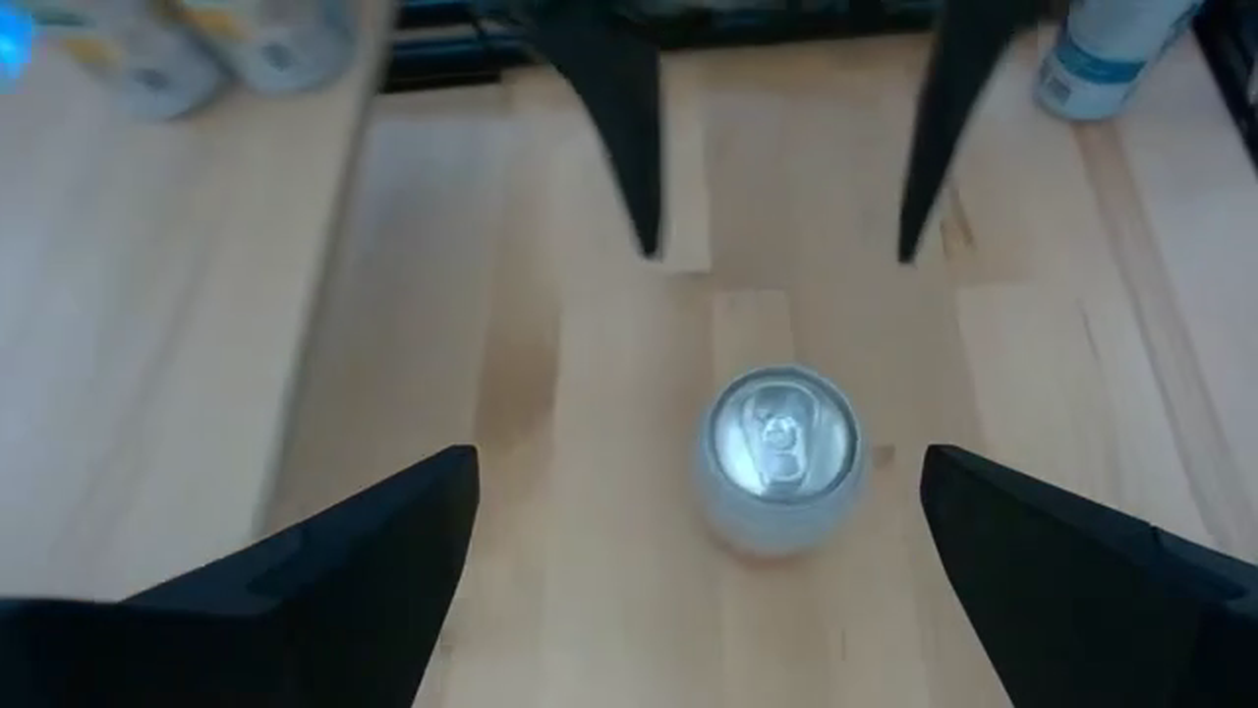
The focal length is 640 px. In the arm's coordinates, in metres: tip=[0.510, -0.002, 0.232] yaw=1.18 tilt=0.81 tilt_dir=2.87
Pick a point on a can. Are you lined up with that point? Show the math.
Can: pixel (781, 453)
Spot straight below the gripper: (715, 601)
Offset right in the picture ≈ 0.028 m
Offset up in the picture ≈ 0.040 m
Picture right, in the arm's axes = (cos(yaw), sin(yaw)) = (cos(1.18), sin(1.18)) = (0.381, 0.925)
Picture up, in the arm's axes = (-sin(yaw), cos(yaw)) = (-0.925, 0.381)
Move = offset right * picture right + offset up * picture up = 0.028 * (0.381, 0.925) + 0.040 * (-0.925, 0.381) = (-0.026, 0.041) m
Target = tip + move = (0.510, -0.002) + (-0.026, 0.041) = (0.484, 0.039) m
Length of the move = sqrt((-0.026)^2 + 0.041^2) = 0.049 m
Lined up (within 0.02 m)? 0.049 >= 0.02, so no
